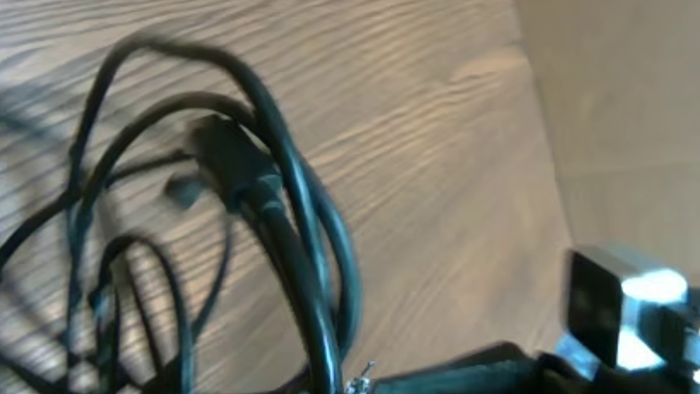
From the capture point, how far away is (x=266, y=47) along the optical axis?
41.9 centimetres

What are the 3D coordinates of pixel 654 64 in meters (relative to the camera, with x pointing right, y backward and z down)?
(0.405, -0.752, -0.176)

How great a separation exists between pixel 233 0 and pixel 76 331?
246 millimetres

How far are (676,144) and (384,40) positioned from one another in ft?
1.59

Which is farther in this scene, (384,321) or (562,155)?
(562,155)

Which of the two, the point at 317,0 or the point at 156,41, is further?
the point at 317,0

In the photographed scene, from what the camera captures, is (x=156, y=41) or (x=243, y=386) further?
(x=243, y=386)

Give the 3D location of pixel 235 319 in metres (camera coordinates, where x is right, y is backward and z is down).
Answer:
(-0.077, -0.369, 0.082)

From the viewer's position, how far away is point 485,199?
2.226 feet

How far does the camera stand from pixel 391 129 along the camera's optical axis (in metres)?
0.54

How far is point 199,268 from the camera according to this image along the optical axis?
351mm

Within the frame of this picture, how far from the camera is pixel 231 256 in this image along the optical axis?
14.70 inches

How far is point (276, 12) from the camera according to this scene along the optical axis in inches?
16.99

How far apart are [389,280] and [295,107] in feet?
0.60

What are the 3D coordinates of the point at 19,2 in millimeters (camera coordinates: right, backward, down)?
(-170, -284, -100)

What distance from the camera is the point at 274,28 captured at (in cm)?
42.8

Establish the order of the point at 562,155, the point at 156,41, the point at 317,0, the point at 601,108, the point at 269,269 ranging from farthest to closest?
the point at 562,155, the point at 601,108, the point at 317,0, the point at 269,269, the point at 156,41

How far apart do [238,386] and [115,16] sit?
24.4cm

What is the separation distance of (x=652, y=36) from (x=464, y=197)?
1.163 ft

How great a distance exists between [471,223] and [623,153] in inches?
12.75

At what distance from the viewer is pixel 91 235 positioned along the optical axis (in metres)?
0.30

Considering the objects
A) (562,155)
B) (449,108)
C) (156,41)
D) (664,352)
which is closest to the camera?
(664,352)

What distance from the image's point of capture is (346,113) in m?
0.48
